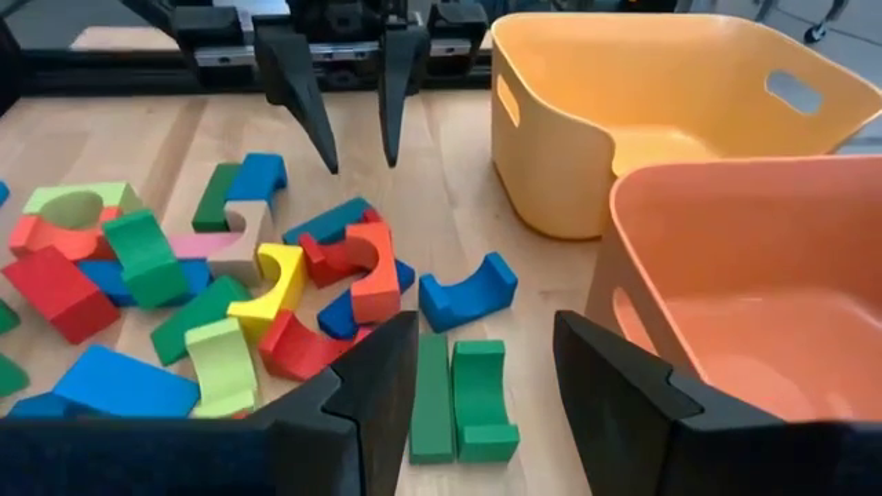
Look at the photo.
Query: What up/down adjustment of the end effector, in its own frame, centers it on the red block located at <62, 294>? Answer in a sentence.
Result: Go 2.5 inches down.
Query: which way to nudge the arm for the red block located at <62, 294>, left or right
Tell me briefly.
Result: Left, that's it.
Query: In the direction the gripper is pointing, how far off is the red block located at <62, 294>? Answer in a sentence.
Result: That'd be 5.6 inches.
